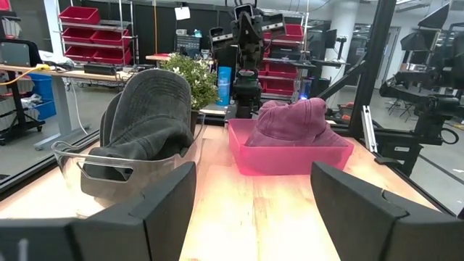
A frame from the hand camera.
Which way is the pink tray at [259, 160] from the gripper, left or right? Right.
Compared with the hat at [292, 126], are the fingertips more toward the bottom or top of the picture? Bottom.
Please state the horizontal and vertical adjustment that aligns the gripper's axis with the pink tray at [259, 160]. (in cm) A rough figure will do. Right by 4 cm; down by 17 cm.
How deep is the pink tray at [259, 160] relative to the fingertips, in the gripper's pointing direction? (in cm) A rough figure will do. 36 cm.
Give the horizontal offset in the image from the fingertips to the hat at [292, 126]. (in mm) Right by 113 mm.
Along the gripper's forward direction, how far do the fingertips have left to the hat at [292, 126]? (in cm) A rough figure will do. 38 cm.
